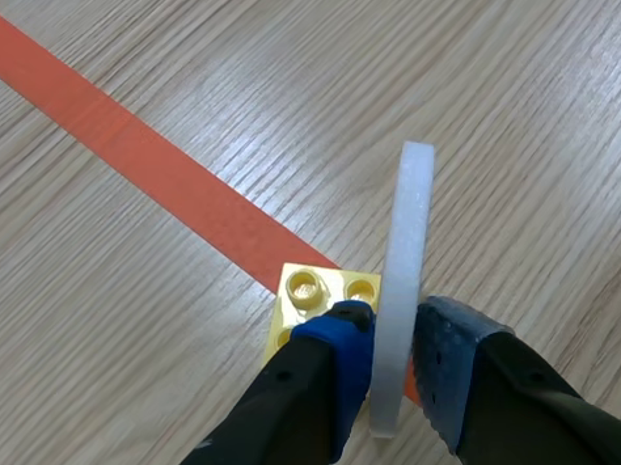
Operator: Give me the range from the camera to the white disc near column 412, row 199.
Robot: 12.3 centimetres
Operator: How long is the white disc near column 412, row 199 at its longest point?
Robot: 7.4 centimetres
